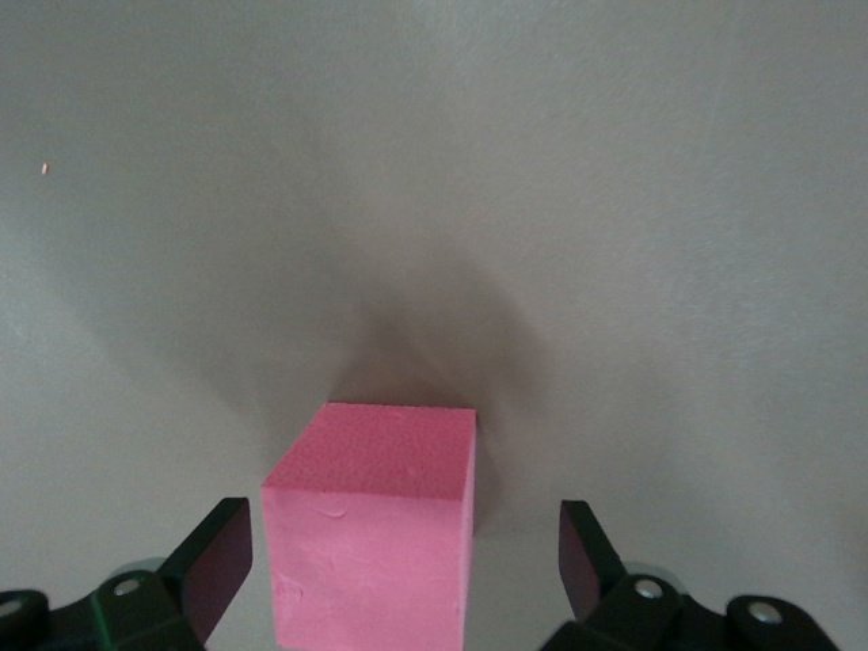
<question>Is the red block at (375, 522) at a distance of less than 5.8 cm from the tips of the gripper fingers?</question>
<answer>Yes.</answer>
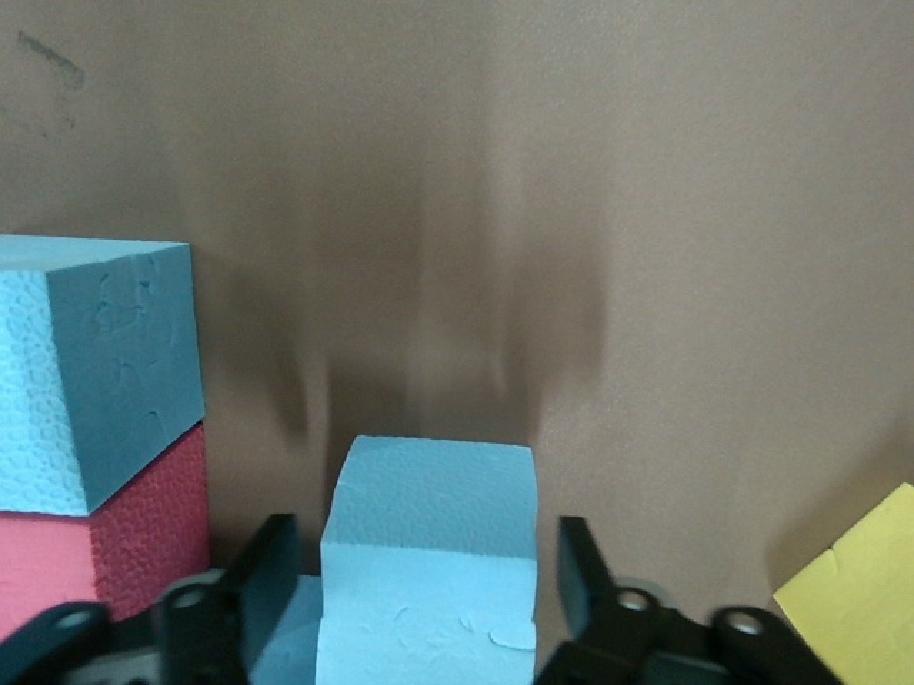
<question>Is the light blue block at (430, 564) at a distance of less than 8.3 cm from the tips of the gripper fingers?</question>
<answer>Yes.</answer>
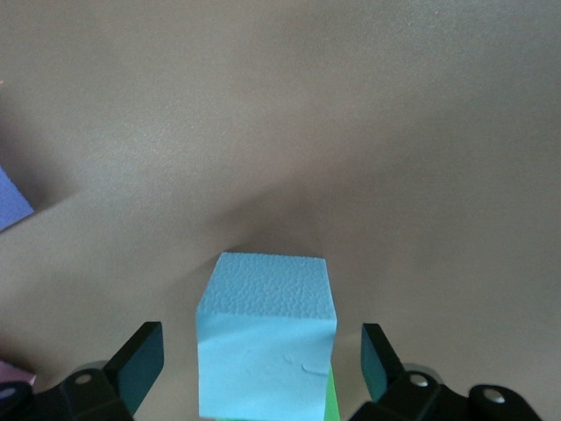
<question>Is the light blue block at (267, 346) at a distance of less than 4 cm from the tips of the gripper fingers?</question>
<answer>Yes.</answer>
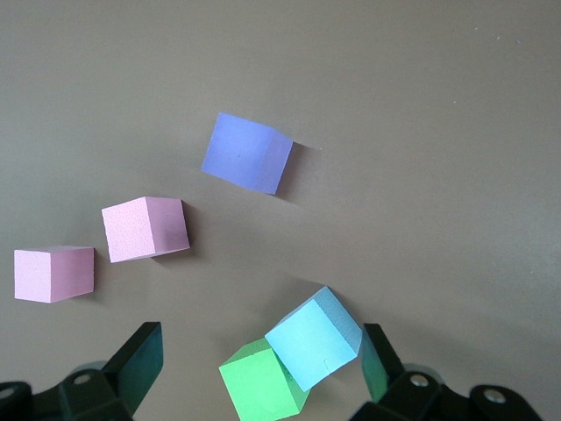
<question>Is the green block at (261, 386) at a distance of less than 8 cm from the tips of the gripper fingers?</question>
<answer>No.</answer>
